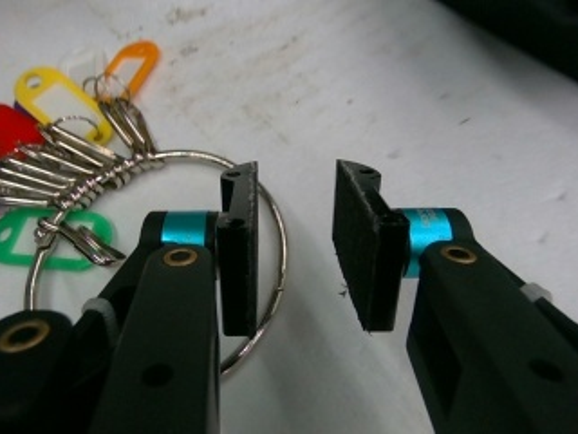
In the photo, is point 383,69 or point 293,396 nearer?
point 293,396

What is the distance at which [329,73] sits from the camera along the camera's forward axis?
0.566 ft

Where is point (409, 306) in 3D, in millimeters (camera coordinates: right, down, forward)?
(34, 25, 113)

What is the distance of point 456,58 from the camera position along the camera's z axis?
17.4cm

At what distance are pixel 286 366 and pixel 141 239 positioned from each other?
0.056 metres

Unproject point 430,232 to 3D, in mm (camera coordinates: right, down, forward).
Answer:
(27, 3, 78)

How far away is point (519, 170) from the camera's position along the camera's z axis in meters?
0.142

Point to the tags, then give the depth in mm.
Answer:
(37,89), 156 mm

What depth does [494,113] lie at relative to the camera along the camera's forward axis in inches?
6.16

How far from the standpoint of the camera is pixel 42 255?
0.414ft

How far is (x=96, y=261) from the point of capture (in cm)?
12.5

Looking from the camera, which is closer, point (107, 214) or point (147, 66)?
point (107, 214)

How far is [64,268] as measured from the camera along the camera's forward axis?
0.126 m

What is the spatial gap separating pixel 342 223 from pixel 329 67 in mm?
102

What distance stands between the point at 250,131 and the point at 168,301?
0.106m

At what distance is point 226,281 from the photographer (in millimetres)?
80

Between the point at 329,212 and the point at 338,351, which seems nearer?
the point at 338,351

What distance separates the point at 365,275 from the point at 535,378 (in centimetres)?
3.7
